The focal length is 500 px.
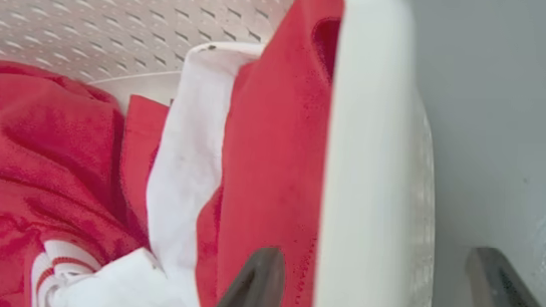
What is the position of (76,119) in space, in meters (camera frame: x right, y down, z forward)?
(-0.079, -0.013, 0.220)

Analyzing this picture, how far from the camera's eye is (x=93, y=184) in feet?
0.706

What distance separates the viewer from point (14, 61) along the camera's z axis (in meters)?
0.249

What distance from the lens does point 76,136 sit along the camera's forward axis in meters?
0.218

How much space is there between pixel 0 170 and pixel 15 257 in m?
0.034

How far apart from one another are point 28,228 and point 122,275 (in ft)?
0.145

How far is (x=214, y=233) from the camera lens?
171 mm

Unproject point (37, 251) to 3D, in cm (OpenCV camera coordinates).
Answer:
(-8.6, 3.7, 19.3)

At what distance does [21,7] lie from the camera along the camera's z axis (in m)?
0.232

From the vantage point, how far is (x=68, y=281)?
186mm

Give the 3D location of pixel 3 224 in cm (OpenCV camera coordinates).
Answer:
(-9.9, 2.7, 19.6)

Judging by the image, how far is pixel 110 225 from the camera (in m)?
0.203

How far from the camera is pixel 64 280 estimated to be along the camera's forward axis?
0.187m

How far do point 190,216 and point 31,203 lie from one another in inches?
2.43

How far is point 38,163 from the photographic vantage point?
203 mm
